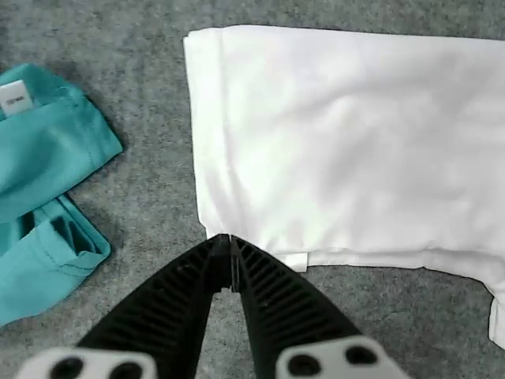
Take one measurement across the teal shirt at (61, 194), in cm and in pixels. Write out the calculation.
Physical span ~ 13.1 cm
Opposite edges: (61, 77), (61, 299)
Apparent span = 299 - 77 = 222 px
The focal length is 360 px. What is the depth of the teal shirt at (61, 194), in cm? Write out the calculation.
Depth = focal length * physical span / apparent span = 360 * 13.1 / 222 = 21.2 cm
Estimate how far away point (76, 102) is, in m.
0.21
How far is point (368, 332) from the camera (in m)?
0.23
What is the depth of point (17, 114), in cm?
18.8
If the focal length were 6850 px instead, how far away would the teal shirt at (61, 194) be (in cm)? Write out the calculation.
Depth = focal length * physical span / apparent span = 6850 * 13.1 / 222 = 404.2 cm
